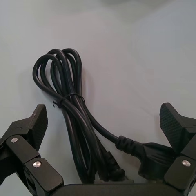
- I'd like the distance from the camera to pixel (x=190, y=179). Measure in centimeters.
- 7.5 centimeters or so.
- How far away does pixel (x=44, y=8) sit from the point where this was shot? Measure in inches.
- Roughly 12.0 inches from the viewpoint.
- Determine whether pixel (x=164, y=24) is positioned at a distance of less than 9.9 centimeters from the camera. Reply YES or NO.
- NO
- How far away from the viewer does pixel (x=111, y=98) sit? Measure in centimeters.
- Depth: 19.7 centimeters.
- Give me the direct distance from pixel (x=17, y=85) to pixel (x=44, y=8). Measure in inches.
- Roughly 6.2 inches in a straight line.
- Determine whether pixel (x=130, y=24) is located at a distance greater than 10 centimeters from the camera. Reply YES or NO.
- YES
